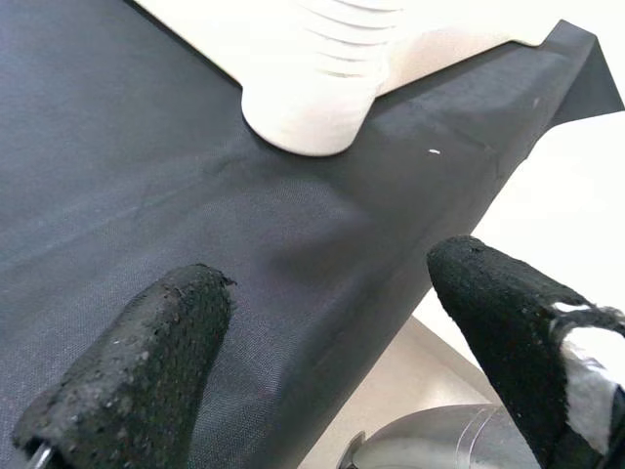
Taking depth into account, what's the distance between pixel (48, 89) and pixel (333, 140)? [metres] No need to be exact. The distance is about 0.12 m.
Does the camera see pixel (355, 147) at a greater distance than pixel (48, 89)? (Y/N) Y
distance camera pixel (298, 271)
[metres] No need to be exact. Around 0.15 m.
